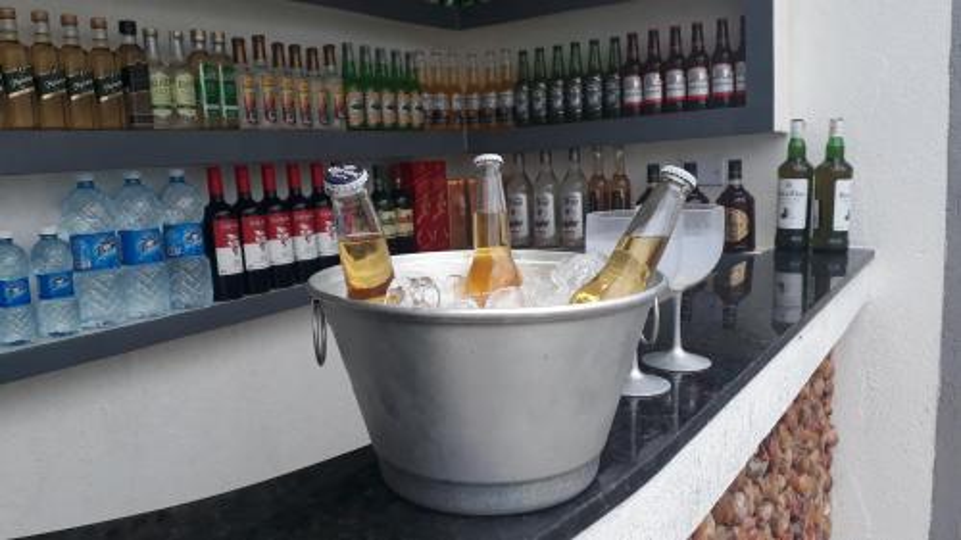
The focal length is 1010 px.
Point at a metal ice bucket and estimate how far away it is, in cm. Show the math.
Location: (483, 389)
Edges: (318, 358), (614, 408)
Apparent size = √((614 − 318)² + (408 − 358)²) = 300 px
Actual size ≈ 25.1 cm
Distance from the camera = focal length × actual size / apparent size = 1010 × 25.1 / 300 = 84.5 cm
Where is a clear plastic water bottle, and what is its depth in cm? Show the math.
Location: (93, 252)
Edges: (83, 173), (104, 325)
Apparent size = √((104 − 83)² + (325 − 173)²) = 153 px
Actual size ≈ 27.8 cm
Distance from the camera = focal length × actual size / apparent size = 1010 × 27.8 / 153 = 183.5 cm
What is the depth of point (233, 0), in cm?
226.3
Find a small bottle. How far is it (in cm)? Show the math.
Location: (54, 285)
Edges: (47, 227), (60, 335)
Apparent size = √((60 − 47)² + (335 − 227)²) = 109 px
Actual size ≈ 18.8 cm
Distance from the camera = focal length × actual size / apparent size = 1010 × 18.8 / 109 = 174.2 cm
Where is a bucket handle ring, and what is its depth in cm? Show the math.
Location: (320, 333)
Edges: (318, 300), (321, 366)
Apparent size = √((321 − 318)² + (366 − 300)²) = 66 px
Actual size ≈ 5.9 cm
Distance from the camera = focal length × actual size / apparent size = 1010 × 5.9 / 66 = 90.3 cm
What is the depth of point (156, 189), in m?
2.10
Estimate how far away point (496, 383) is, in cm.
81.9
